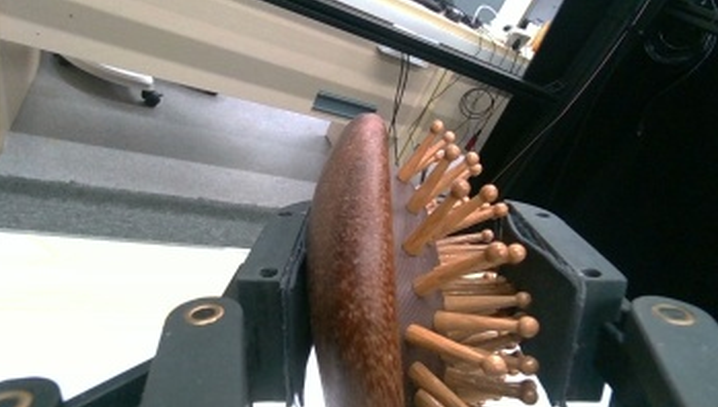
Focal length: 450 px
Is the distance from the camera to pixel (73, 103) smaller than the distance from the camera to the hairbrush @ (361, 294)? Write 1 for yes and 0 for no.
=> 0
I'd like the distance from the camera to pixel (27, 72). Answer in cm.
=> 139.4
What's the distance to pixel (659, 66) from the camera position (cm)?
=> 119.0
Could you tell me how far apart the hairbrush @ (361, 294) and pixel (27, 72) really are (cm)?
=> 172.5
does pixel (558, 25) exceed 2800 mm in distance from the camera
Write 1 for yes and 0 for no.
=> 0
